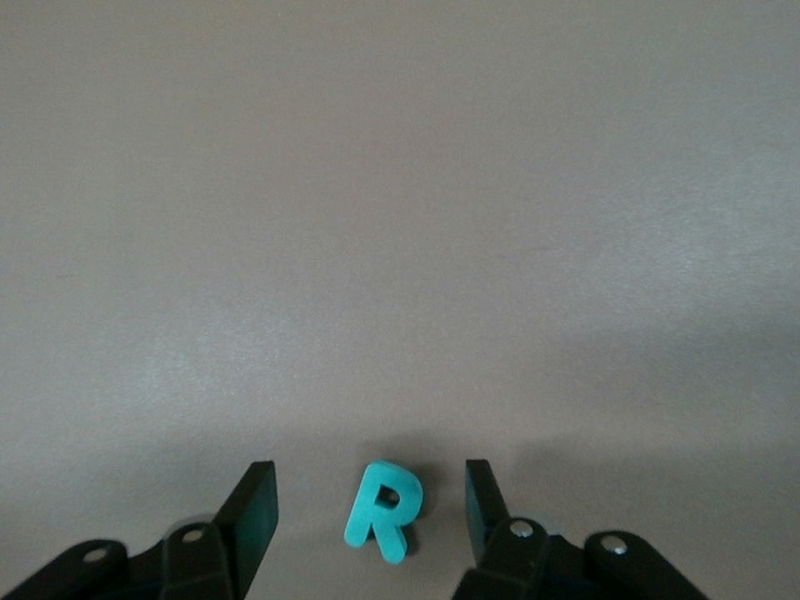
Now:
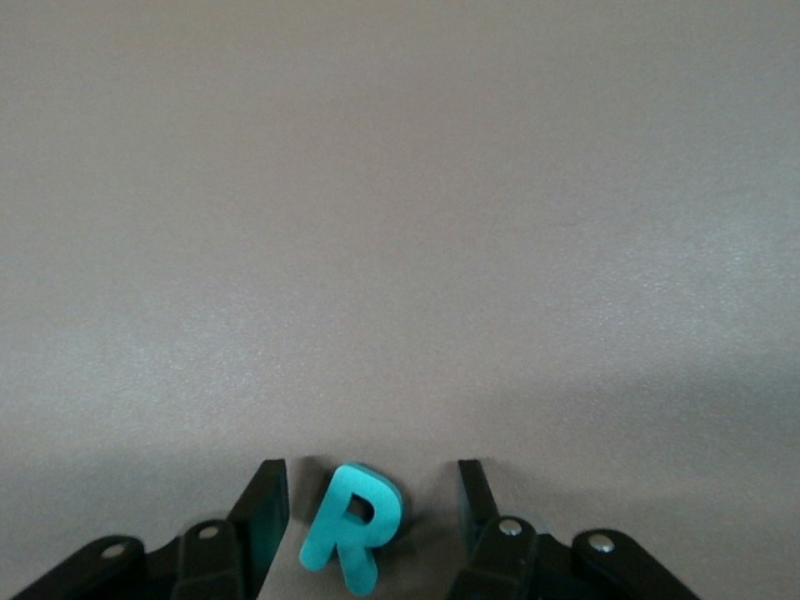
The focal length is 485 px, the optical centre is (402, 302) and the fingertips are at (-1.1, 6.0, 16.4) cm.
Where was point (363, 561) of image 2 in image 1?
[394, 537]
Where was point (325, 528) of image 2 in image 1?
[362, 511]
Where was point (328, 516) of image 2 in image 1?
[363, 502]
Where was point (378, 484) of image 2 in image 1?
[401, 475]
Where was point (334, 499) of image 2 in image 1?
[367, 488]
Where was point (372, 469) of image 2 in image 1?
[395, 462]
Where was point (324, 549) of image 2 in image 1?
[363, 528]
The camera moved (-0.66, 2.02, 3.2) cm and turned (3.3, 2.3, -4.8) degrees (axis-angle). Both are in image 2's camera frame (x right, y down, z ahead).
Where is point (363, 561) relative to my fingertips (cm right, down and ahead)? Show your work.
In image 1: (394, 537)
Lens distortion: small
Corrected for the turn = (394, 537) rotated by (-3.3, -2.3, 4.8) degrees = (352, 571)
Disparity in x = 352 − 363 = -11 px
Pixels from centre = 352 − 402 = -50 px
Depth = (focal length × move right − pixels from centre × move ahead) ÷ disparity = (485 × (-0.66) − (-50) × 3.2) ÷ (-11) = (-320.1 − (-160)) ÷ (-11) = -160.1 ÷ (-11) = 14.6 cm
Right of the camera = (x − centre x) × depth ÷ focal length = (363 − 402) × 14.6 ÷ 485 = -1.2 cm
Down from the camera = (y − centre y) × depth ÷ focal length = (561 − 302) × 14.6 ÷ 485 = 7.8 cm
From the fingertips = (right, down, depth) − fingertips = (-1.2, 7.8, 14.6) − (-1.1, 6.0, 16.4) = (-0.1, 1.8, -1.8) cm
Would the fingertips close on that exact spot? maybe
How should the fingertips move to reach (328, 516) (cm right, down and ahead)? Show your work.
In image 1: (363, 502)
Lens distortion: small
Corrected for the turn = (363, 502) rotated by (-3.3, -2.3, 4.8) degrees = (324, 532)
Disparity in y = 532 − 516 = 16 px
Pixels from centre = 532 − 302 = 230 px
Depth = (focal length × move down − pixels from centre × move ahead) ÷ disparity = (485 × 2.02 − 230 × 3.2) ÷ 16 = (979.7 − 736) ÷ 16 = 243.7 ÷ 16 = 15.2 cm
Right of the camera = (x − centre x) × depth ÷ focal length = (328 − 402) × 15.2 ÷ 485 = -2.3 cm
Down from the camera = (y − centre y) × depth ÷ focal length = (516 − 302) × 15.2 ÷ 485 = 6.7 cm
From the fingertips = (right, down, depth) − fingertips = (-2.3, 6.7, 15.2) − (-1.1, 6.0, 16.4) = (-1.2, 0.7, -1.2) cm
Would the fingertips close on that exact spot? yes
